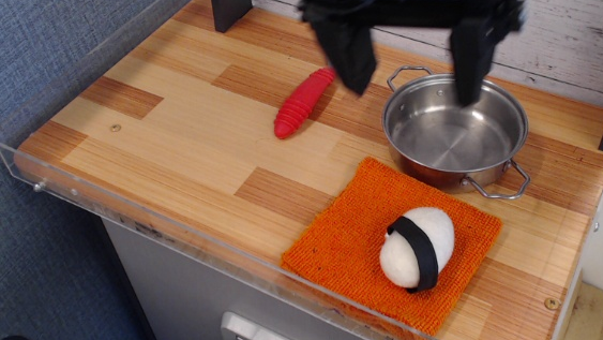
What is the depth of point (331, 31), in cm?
28.9
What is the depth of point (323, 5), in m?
0.286
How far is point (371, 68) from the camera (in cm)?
32.6
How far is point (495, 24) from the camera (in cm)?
26.1
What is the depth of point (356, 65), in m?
0.308
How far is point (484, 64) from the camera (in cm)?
27.4
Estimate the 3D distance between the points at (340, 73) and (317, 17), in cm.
3.4
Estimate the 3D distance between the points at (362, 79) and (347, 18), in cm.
3.6
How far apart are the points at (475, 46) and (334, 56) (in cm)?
6.7
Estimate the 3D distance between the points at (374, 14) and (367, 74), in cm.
4.4
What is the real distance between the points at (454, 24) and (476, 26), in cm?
1.7
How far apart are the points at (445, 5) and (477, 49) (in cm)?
2.3
